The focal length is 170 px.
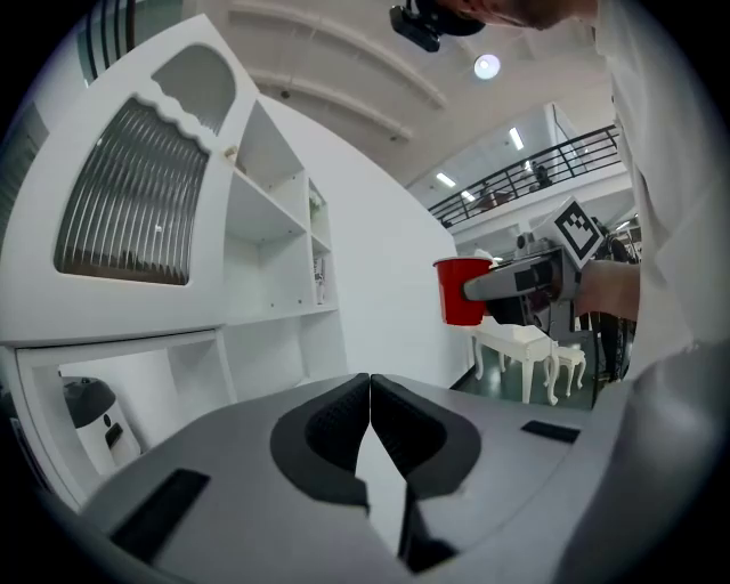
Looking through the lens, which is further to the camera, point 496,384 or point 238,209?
point 496,384

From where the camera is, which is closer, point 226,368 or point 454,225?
point 226,368

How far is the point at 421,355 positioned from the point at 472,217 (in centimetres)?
367.9

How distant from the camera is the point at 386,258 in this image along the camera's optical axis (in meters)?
1.377

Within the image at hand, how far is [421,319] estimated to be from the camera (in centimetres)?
153.7

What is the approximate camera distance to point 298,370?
0.908 meters

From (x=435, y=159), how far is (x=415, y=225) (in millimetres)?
3646

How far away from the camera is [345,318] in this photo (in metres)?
1.003

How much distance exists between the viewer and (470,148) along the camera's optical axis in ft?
10.639

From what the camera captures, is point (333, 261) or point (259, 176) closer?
point (259, 176)

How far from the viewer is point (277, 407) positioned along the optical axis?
0.064 metres

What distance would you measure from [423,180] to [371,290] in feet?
15.775

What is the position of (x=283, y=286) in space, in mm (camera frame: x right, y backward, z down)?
(-333, -645, -12)

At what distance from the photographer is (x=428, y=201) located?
4.815 m

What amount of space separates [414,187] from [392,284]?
455.4 centimetres

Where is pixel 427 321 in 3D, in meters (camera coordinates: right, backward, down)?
(0.580, -1.601, 0.303)

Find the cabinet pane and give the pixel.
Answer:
(127,194)

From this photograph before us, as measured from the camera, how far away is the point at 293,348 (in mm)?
908
